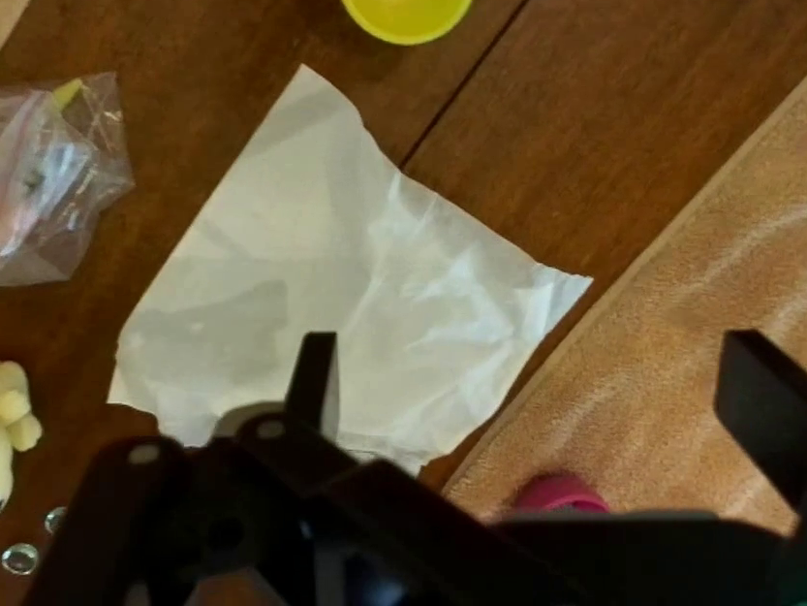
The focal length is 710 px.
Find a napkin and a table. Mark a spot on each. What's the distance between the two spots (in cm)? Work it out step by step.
Napkin: at (345, 268), depth ≈ 37.1 cm
Table: at (625, 132), depth ≈ 37.1 cm
Gap across the image ≈ 16.2 cm
Depth gap = 37.1 − 37.1 = 0.0 cm
Total distance = √(gap across the image² + depth gap²) = √(16.2² + 0.0²) = 16.2 cm
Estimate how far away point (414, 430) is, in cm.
40.1
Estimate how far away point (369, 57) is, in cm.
33.7
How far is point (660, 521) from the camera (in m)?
0.096
